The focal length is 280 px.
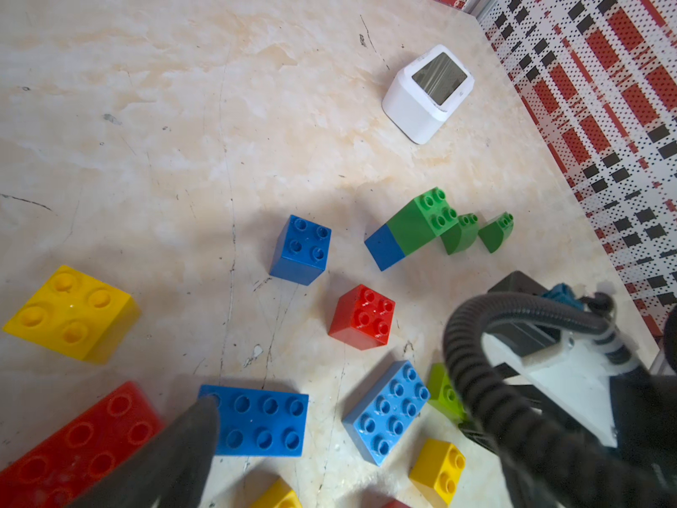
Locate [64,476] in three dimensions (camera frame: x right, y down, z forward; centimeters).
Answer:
(-11.9, 9.1, 13.3)

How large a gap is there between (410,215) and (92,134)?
0.751 ft

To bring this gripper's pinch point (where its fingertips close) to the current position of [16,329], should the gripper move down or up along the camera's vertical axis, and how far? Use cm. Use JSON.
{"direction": "up", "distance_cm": 2.0}

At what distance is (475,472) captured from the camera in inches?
9.34

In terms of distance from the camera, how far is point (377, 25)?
41.4cm

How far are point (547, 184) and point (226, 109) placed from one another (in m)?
0.512

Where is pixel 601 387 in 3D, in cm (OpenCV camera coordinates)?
(15.0, 7.1, 15.5)

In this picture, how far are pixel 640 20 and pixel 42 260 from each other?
31.19 inches

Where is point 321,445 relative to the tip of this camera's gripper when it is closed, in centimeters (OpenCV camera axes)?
(-1.7, 7.3, 10.1)

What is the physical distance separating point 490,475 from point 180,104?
1.289ft

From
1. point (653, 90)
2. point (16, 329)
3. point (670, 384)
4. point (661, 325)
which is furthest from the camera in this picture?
point (661, 325)

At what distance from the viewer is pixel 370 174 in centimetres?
30.2

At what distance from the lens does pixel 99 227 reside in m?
0.188

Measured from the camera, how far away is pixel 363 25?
39.6 centimetres

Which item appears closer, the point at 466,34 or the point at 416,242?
the point at 416,242

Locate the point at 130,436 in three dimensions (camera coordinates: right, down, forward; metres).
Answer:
(-0.099, 0.081, 0.143)

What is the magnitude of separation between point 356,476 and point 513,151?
0.493m

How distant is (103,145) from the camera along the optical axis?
205mm

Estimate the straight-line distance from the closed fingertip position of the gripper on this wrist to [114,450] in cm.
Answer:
12.4

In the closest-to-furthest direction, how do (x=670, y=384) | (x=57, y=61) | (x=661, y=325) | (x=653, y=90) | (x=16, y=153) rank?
(x=670, y=384)
(x=16, y=153)
(x=57, y=61)
(x=653, y=90)
(x=661, y=325)

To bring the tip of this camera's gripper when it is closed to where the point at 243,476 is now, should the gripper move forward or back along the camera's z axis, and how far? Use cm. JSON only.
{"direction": "forward", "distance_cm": 7.8}

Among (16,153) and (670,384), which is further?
(16,153)

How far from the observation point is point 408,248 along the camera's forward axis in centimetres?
22.9

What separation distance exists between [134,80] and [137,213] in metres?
0.108

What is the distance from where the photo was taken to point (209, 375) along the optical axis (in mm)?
184

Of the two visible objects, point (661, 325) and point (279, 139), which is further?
point (661, 325)

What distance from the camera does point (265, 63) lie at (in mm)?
293
